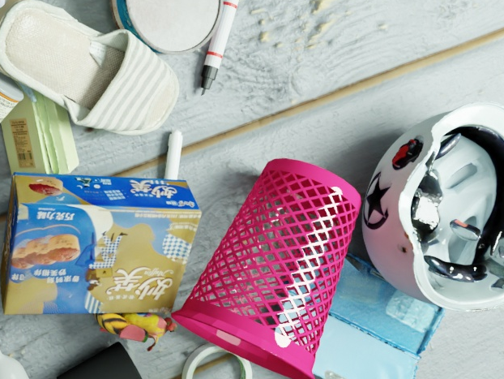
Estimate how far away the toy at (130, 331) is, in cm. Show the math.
Edge pixels: (99, 325), (175, 325)
Physical span ~ 9.3 cm
Apparent span = 175 - 99 = 76 px
Focal length ~ 740 px
Depth = focal length * physical span / apparent span = 740 * 9.3 / 76 = 90.6 cm
